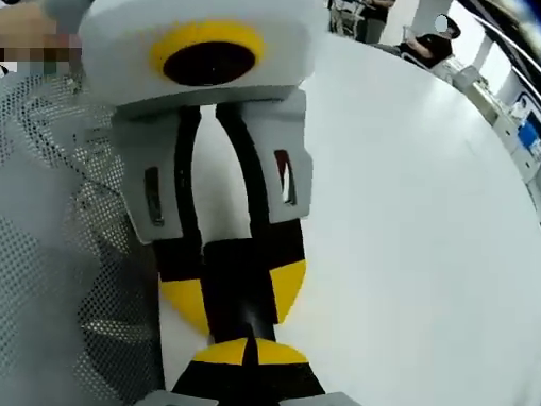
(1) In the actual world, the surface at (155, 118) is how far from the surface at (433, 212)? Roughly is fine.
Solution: 28 centimeters
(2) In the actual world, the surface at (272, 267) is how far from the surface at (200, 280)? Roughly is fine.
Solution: 4 centimeters
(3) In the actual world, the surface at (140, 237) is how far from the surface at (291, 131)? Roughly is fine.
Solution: 9 centimeters
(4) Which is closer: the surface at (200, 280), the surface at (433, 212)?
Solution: the surface at (200, 280)
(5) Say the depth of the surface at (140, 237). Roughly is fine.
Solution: 9 centimeters
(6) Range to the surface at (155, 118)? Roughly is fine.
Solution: 8 centimeters
